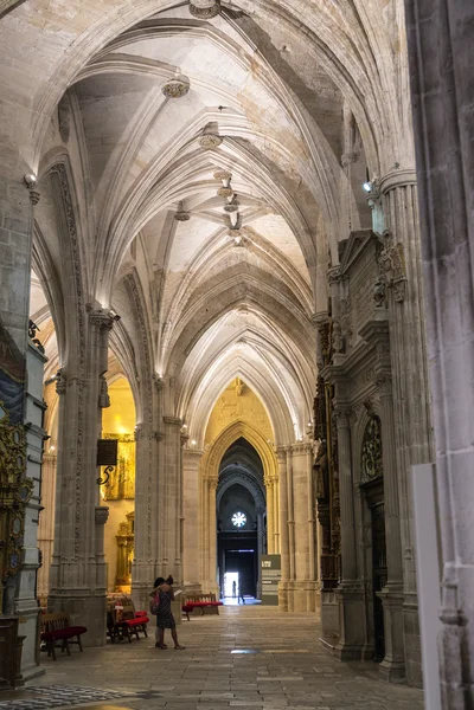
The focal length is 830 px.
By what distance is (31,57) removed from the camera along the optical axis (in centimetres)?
1215

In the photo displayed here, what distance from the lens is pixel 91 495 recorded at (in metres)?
16.8

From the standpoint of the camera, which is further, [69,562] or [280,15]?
[69,562]

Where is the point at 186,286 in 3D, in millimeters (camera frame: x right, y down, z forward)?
(-1547, -2093, 25609)

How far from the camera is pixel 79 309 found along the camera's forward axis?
17562 mm

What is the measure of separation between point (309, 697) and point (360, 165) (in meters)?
9.05

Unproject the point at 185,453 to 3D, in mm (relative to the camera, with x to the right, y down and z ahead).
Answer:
(-2104, 4039, 34031)

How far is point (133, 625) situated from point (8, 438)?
781 cm

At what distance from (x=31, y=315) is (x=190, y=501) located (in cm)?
1080

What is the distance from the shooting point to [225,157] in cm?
1958

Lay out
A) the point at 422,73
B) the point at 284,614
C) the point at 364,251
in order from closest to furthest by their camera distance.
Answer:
1. the point at 422,73
2. the point at 364,251
3. the point at 284,614

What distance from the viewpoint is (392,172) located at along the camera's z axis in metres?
10.8

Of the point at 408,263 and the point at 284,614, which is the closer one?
the point at 408,263

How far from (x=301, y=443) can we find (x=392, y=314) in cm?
2158

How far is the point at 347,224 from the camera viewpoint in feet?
47.7

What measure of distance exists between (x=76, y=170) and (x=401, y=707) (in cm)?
1231

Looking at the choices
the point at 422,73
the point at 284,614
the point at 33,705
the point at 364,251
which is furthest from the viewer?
the point at 284,614

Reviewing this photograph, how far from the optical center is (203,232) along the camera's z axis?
79.6ft

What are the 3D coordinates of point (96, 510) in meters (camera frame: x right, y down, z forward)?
(-2.83, 3.14, 16.78)

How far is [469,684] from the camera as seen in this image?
3.88 meters

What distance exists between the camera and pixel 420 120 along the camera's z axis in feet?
15.3

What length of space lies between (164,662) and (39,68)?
914cm

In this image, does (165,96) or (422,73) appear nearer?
(422,73)
